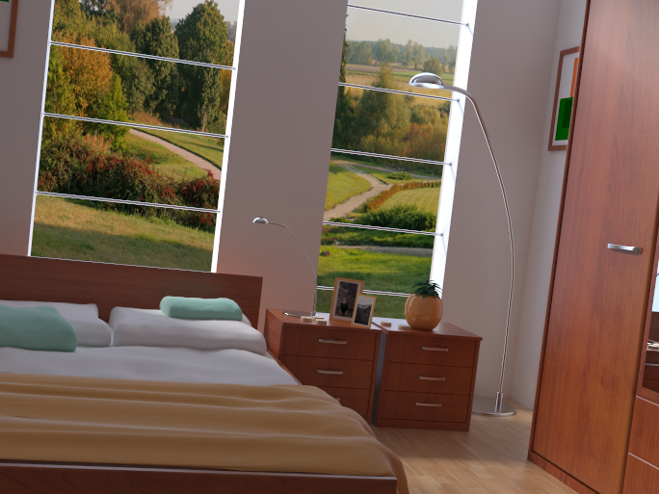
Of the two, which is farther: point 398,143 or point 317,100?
point 398,143

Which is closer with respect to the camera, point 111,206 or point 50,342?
point 50,342

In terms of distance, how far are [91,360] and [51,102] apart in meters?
3.44

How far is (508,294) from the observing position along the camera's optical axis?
4.60 metres

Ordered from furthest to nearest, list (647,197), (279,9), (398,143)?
(398,143), (279,9), (647,197)

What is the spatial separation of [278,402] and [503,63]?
2.63 meters

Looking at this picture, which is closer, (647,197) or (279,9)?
(647,197)

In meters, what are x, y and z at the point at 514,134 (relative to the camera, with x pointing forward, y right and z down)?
(4.53, 0.97, -0.59)

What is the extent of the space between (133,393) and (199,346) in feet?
3.02

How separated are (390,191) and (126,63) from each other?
2112 mm

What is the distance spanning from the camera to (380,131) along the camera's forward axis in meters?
6.30

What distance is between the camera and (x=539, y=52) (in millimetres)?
4524

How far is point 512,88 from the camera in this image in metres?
4.50

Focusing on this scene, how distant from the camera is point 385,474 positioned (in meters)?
2.14

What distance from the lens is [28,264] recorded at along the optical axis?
12.2 feet

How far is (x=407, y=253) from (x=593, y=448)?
132 inches

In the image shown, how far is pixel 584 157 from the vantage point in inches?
131

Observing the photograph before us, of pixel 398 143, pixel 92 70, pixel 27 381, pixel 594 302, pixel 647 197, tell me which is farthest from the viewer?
pixel 398 143

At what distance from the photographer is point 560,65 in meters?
4.44

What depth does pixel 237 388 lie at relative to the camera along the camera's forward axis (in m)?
2.62

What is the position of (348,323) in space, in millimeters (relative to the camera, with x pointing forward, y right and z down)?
(3755, 81, 334)

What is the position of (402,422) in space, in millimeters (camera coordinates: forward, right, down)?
(3748, 316, 764)

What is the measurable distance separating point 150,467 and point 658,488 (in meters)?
1.65
